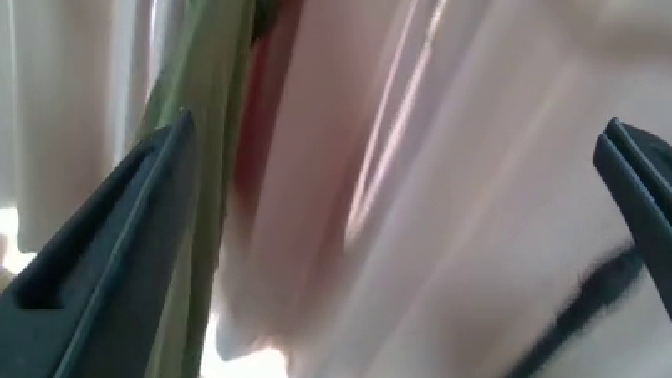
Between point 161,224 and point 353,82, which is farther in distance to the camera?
point 353,82

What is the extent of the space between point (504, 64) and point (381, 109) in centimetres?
16.0

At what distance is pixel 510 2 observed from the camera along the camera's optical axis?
0.54 metres

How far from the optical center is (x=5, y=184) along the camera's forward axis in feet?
3.57

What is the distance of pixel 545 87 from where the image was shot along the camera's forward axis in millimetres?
580

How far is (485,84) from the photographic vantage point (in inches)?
23.87

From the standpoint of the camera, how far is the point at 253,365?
3.542 feet

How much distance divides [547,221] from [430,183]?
0.16 meters

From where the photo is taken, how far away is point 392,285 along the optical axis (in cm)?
87.8

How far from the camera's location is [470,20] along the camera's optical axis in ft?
1.86

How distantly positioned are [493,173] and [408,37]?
0.674 ft

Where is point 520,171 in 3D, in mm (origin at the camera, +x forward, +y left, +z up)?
(661, -229, 22)

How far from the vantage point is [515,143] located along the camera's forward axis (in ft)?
2.10

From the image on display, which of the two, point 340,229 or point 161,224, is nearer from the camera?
point 161,224

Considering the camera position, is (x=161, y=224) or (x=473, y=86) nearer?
(x=161, y=224)

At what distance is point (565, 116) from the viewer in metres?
0.59

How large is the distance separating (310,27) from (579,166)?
0.35 meters

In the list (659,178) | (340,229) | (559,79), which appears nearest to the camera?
(659,178)

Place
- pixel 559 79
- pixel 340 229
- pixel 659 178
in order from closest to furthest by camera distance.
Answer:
1. pixel 659 178
2. pixel 559 79
3. pixel 340 229

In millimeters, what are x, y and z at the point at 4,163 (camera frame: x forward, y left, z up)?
(1043, 619, 50)

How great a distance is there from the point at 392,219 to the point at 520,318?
26.0cm

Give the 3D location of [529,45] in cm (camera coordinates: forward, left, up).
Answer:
(56.0, -20.5, 15.1)
